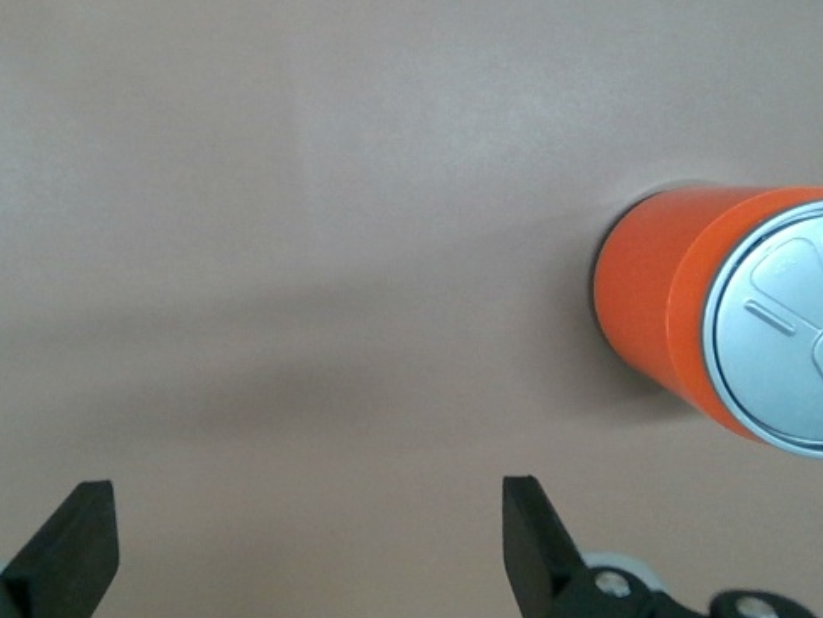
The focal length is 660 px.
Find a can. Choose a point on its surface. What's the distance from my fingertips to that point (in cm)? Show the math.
Where the fingertips would meet: at (310, 488), depth ≈ 16.4 cm
Can: at (747, 296), depth ≈ 40.9 cm
Forward = object depth - fingertip depth = 40.9 - 16.4 = 24.5 cm
Right of the fingertips ≈ 25.8 cm
Down from the fingertips ≈ -3.0 cm
Straight-line distance = √(forward² + right² + down²) = √(24.5² + 25.8² + (-3.0)²) = 35.7 cm
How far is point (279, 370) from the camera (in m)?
0.639
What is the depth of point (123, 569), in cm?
67.0
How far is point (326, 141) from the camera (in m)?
0.614
